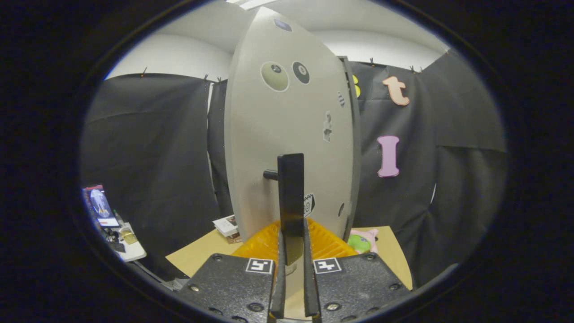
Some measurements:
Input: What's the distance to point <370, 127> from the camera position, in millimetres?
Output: around 762 mm
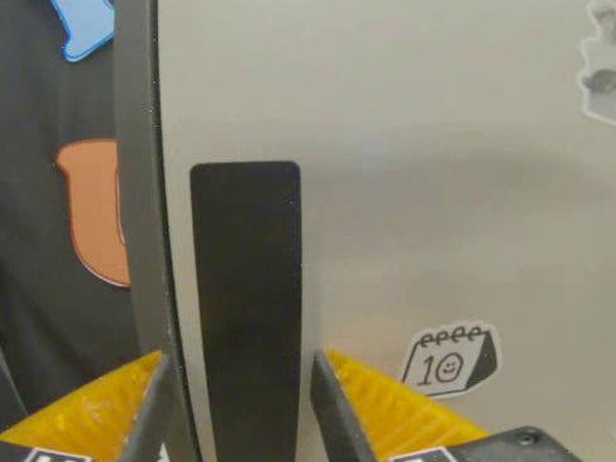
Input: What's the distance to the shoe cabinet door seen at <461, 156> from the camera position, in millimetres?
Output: around 135 mm
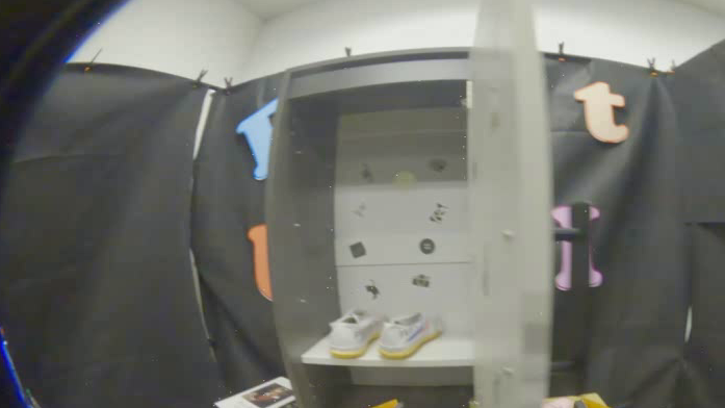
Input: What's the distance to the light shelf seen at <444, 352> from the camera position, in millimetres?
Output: around 532 mm
